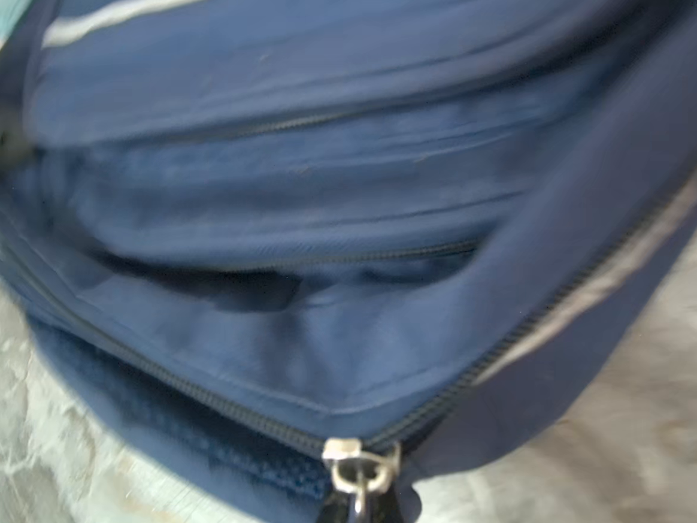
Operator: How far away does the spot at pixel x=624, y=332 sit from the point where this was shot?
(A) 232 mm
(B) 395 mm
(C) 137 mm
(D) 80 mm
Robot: C
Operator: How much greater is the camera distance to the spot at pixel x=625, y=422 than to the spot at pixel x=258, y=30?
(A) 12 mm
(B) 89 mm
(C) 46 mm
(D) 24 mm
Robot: D
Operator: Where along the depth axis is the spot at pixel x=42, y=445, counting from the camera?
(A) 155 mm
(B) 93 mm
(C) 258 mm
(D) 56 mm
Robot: C
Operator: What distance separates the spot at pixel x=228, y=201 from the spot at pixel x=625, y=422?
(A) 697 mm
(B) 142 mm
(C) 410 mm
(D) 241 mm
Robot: B
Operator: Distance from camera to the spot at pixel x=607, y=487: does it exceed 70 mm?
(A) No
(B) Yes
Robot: B
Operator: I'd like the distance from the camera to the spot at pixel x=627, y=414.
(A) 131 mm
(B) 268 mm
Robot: A
